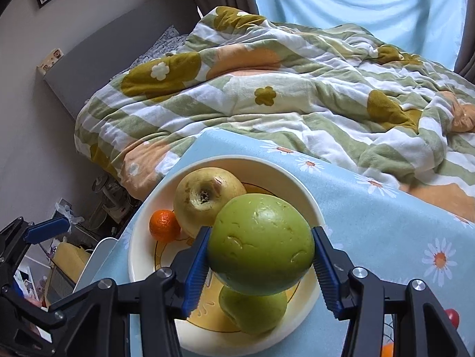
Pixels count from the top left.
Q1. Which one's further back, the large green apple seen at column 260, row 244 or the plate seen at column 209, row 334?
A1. The plate

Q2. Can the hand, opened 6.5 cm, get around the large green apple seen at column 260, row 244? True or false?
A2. True

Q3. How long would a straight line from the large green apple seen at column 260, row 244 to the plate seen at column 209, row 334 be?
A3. Approx. 0.140 m

